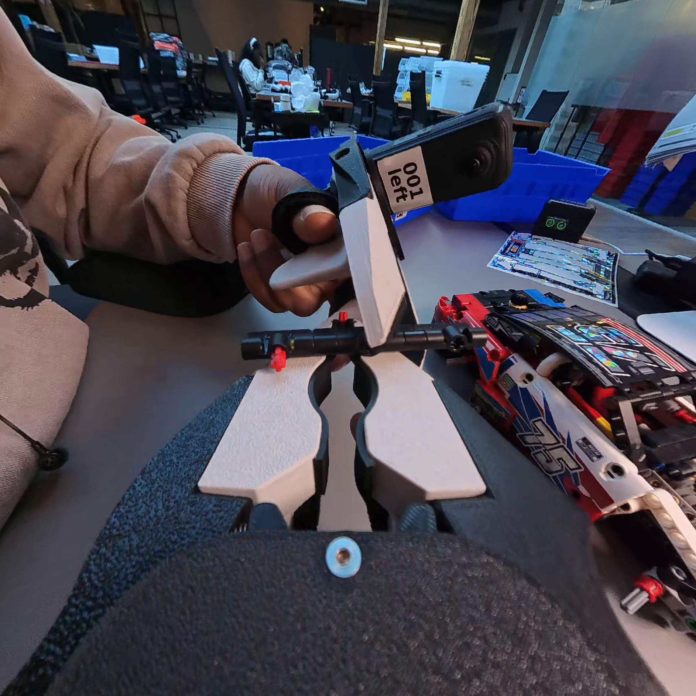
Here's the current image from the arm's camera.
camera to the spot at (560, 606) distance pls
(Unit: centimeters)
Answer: approx. 4.7 centimeters
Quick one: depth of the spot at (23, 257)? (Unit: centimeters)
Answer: approx. 19.5 centimeters
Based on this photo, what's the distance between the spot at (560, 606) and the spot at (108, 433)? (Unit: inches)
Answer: approx. 9.2 inches
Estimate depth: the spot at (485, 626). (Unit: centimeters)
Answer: approx. 4.2 centimeters
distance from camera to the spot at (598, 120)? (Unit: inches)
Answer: approx. 157.0 inches
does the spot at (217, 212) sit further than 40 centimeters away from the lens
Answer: no
